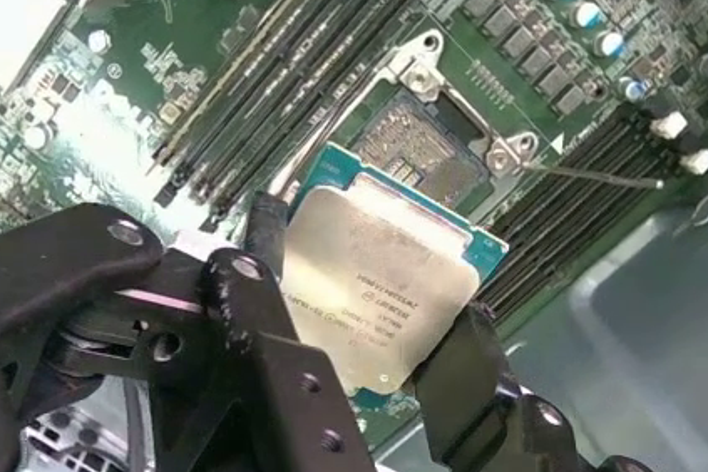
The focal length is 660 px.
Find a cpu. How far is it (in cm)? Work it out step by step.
Position in the image: (375, 292)
Edge pixels: (287, 234), (449, 329)
Size in the image = sqrt((449 - 287)^2 + (329 - 234)^2) = 188 px
True size: about 4.1 cm
Depth = focal length * true size / size in the image = 660 * 4.1 / 188 = 14.4 cm
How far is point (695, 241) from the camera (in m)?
0.261
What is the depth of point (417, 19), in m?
0.246
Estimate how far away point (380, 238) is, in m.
0.136
